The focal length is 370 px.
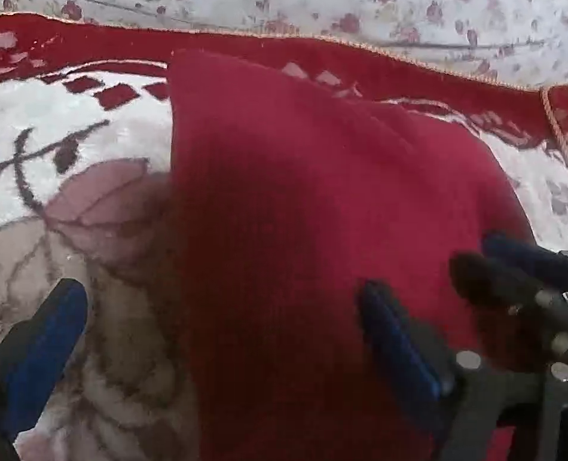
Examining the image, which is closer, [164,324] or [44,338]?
[44,338]

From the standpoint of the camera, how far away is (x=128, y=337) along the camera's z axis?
137 millimetres

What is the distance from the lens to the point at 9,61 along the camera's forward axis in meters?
0.213

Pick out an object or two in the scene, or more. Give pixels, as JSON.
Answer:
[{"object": "dark red knit garment", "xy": [318, 198]}]

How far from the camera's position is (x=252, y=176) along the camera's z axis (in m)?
0.139

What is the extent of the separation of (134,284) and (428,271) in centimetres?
13.3

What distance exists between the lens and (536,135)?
1.324 feet

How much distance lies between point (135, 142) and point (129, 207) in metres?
0.050

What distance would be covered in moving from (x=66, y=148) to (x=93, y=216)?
53mm

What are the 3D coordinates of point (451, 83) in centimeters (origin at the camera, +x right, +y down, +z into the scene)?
(21.7, -17.3, 40.1)

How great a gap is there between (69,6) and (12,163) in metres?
0.231

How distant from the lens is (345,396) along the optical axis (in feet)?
0.413

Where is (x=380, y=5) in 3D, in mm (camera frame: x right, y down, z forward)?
(118, -242, 343)

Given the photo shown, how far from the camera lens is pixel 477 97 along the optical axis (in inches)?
15.85

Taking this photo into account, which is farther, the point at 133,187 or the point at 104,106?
the point at 104,106

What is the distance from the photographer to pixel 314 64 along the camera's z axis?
313 mm

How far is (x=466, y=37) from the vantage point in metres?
0.385

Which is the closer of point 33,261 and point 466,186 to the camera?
point 33,261
